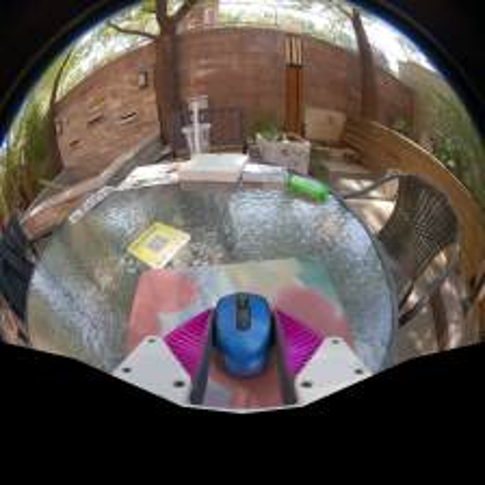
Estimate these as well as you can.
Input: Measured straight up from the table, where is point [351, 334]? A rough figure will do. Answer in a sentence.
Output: Its height is 0 cm.
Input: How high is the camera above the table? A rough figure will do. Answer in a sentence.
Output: The camera is at 20 cm.
